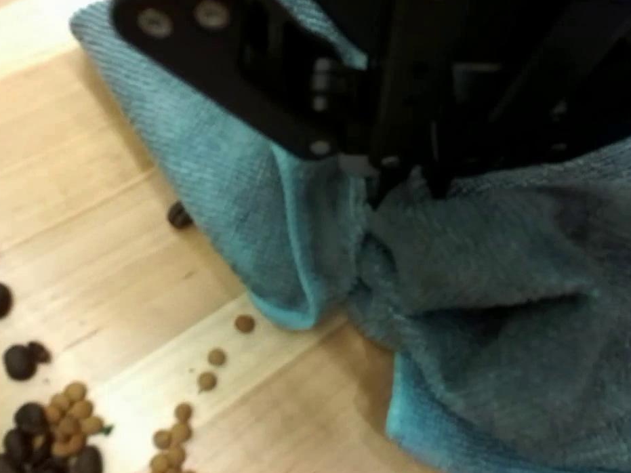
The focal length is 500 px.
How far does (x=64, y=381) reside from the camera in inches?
7.17

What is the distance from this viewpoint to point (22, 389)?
179 mm

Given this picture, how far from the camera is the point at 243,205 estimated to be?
17.9 centimetres

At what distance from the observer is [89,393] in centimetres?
18.2

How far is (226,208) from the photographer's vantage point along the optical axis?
179mm

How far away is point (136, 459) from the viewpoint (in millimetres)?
178

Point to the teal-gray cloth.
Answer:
[537,265]

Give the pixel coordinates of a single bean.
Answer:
[179,215]

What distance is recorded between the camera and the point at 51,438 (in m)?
0.174

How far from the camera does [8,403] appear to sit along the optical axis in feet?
0.581
